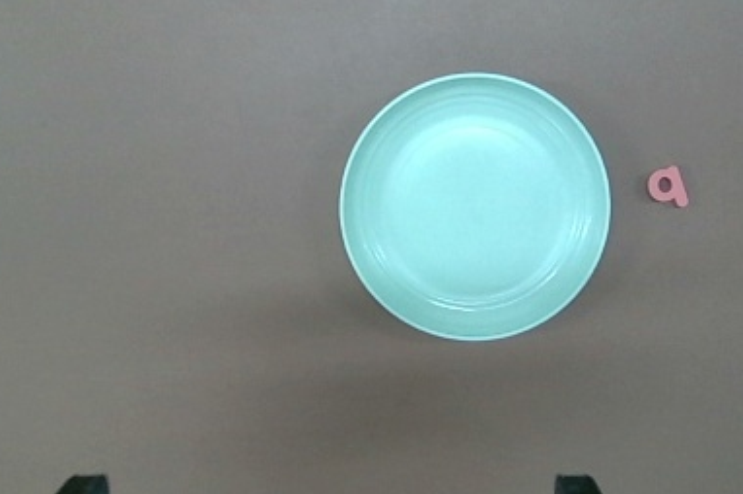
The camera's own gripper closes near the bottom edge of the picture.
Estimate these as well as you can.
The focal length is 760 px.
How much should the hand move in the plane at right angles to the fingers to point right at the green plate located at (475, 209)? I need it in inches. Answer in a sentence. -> You point straight at the green plate after moving 3.2 in to the right and 1.0 in up.
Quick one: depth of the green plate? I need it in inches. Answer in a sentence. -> Seen from the camera, the green plate lies at a depth of 22.3 in.
